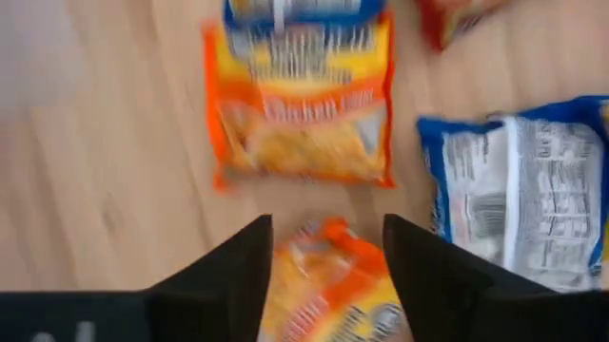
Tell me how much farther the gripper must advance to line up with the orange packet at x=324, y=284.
74 mm
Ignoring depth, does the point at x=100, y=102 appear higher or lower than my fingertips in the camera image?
higher
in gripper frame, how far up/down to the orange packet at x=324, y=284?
down: 88 mm
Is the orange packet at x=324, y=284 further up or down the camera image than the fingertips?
down
